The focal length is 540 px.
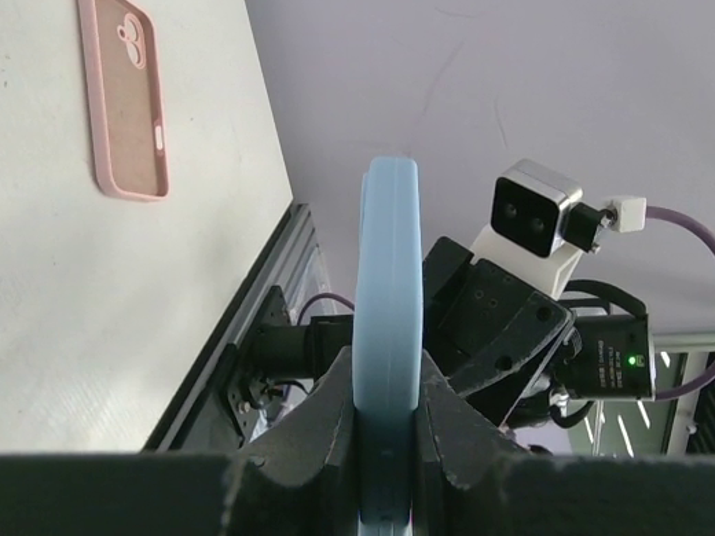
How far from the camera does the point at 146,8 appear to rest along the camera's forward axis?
1.521 ft

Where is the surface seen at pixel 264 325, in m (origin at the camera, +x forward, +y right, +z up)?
(0.630, -0.106, -0.067)

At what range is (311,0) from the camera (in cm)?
70.7

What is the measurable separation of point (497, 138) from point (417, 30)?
181 millimetres

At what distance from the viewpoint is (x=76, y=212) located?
366 mm

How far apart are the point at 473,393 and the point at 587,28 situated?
1.923 feet

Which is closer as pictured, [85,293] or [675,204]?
[85,293]

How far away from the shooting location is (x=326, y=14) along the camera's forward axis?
0.71 metres

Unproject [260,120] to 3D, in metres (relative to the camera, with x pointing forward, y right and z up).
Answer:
(0.698, -0.121, 0.185)

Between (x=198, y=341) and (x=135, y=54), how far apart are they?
0.25m

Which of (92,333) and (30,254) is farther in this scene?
(92,333)

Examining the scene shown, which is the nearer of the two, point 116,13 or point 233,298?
point 116,13

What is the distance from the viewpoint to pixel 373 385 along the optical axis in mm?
98

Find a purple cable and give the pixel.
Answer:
(714, 252)

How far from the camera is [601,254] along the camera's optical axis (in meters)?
0.84

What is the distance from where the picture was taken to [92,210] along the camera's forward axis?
0.38 m

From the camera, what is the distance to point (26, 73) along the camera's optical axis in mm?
335

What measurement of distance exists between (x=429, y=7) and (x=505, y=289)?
1.715ft
